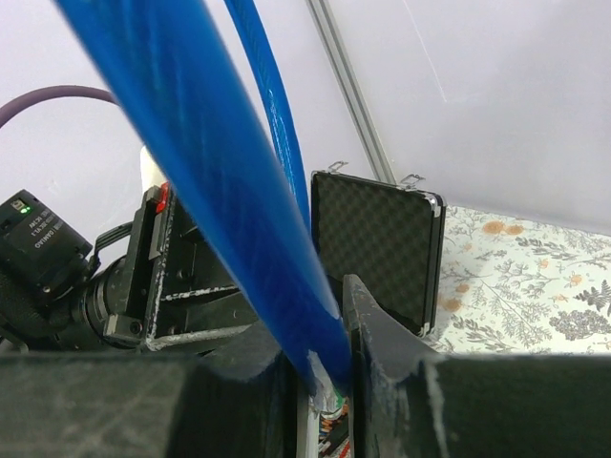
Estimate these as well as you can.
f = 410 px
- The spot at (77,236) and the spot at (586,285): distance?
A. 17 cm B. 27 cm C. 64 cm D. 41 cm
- C
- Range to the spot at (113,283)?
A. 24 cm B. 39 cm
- A
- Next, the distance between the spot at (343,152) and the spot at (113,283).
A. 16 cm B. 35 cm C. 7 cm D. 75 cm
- D
